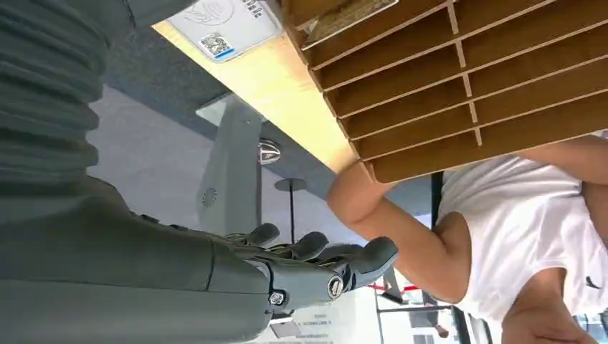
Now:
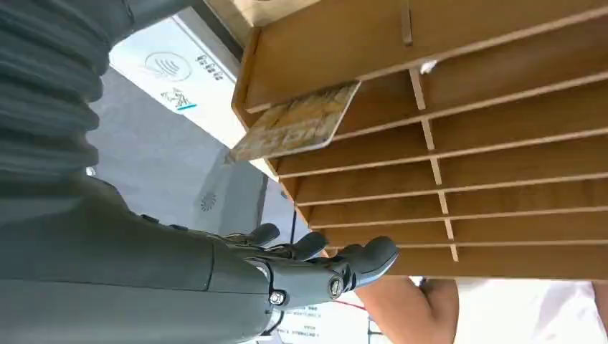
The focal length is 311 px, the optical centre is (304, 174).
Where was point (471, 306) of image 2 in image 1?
[482, 238]
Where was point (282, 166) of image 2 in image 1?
[327, 81]
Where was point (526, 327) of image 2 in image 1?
[533, 247]
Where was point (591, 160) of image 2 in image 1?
[585, 16]
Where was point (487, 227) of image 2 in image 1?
[504, 105]
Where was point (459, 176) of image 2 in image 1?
[480, 56]
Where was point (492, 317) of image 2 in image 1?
[502, 244]
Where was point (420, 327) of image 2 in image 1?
[439, 264]
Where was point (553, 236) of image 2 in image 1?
[559, 98]
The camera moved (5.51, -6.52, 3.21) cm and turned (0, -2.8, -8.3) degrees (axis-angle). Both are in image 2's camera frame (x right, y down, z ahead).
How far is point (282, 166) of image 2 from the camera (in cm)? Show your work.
Match in image 1: (327, 81)
Lens distortion: small
Without the rotation = (327, 81) rotated by (0, 2.8, 8.3) degrees = (356, 86)
Parallax in y = 86 - 166 = -80 px
Pixels from centre = 86 - 174 = -88 px
Depth = (focal length * move down - pixels from centre * move ahead) / parallax = (311 * (-6.52) - (-88) * 3.21) / (-80) = (-2027.72 - (-282.48)) / (-80) = -1745.24 / (-80) = 21.8 cm
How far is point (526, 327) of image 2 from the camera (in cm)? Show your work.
Match in image 1: (533, 247)
Lens distortion: small
Without the rotation = (533, 247) rotated by (0, 2.8, 8.3) degrees = (544, 284)
Parallax in y = 284 - 327 = -43 px
Pixels from centre = 284 - 174 = 110 px
Depth = (focal length * move down - pixels from centre * move ahead) / parallax = (311 * (-6.52) - 110 * 3.21) / (-43) = (-2027.72 - 353.1) / (-43) = -2380.82 / (-43) = 55.4 cm
